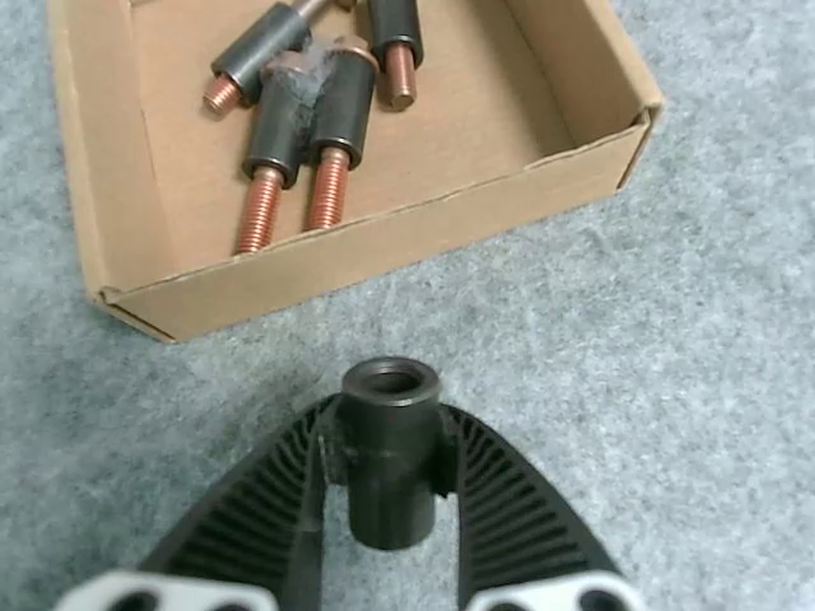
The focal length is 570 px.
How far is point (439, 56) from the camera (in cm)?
20.6
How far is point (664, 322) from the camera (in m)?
0.164
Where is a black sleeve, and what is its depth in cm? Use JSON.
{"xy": [390, 471], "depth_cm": 11.2}
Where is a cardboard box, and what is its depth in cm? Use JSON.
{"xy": [381, 261], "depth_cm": 17.0}
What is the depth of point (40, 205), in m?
0.199
